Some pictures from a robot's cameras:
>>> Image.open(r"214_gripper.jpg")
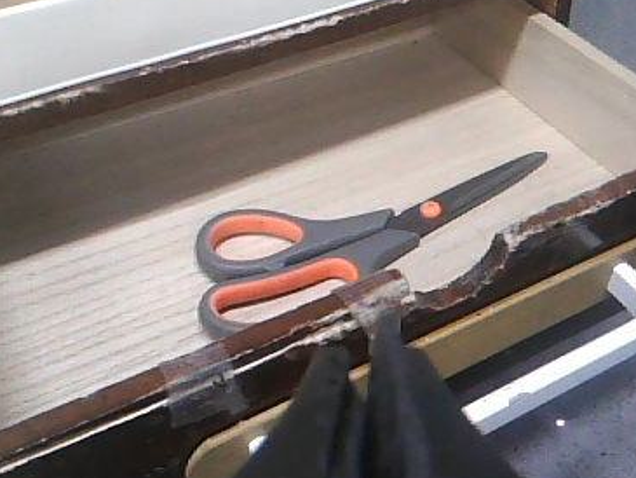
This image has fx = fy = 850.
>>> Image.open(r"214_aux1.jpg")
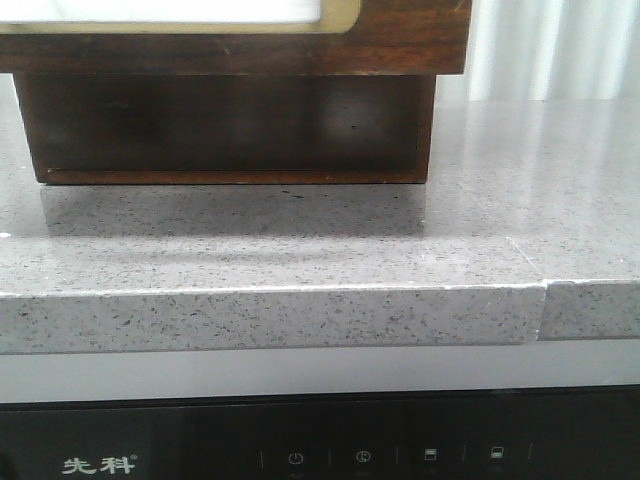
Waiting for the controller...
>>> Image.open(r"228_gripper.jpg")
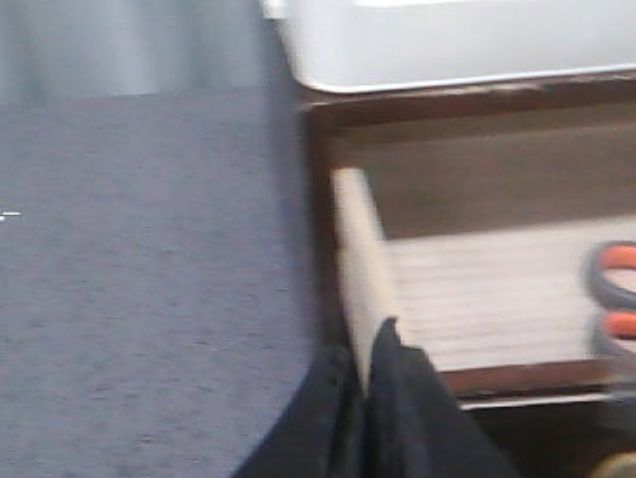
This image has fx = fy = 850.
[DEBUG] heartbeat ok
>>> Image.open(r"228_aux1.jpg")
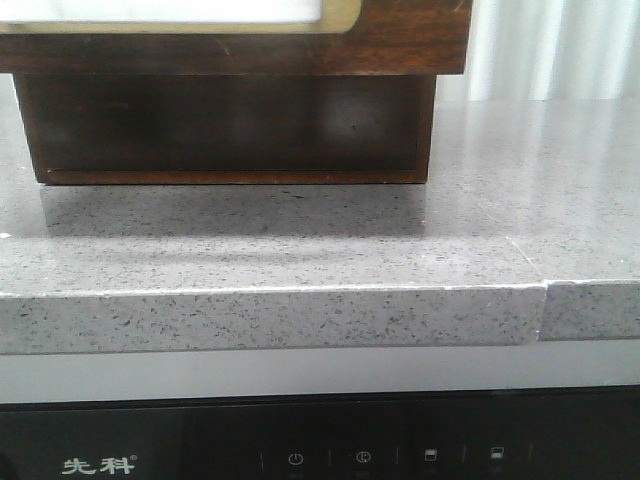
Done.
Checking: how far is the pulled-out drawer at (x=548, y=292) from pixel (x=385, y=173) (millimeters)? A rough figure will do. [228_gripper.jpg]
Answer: 113 mm
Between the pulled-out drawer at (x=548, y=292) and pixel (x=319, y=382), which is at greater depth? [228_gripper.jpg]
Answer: the pulled-out drawer at (x=548, y=292)
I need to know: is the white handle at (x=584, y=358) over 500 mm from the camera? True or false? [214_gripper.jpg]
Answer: false
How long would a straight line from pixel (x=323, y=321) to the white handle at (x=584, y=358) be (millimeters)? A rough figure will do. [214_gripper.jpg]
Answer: 96 mm
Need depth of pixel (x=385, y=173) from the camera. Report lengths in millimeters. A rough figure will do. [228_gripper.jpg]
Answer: 437 mm
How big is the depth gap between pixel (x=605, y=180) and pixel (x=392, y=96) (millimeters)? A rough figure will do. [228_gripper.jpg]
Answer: 109 mm
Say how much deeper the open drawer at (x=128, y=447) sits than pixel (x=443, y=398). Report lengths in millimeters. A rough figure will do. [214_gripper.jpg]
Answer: 151 mm
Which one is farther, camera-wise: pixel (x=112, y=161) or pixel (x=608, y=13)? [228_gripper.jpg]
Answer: pixel (x=112, y=161)
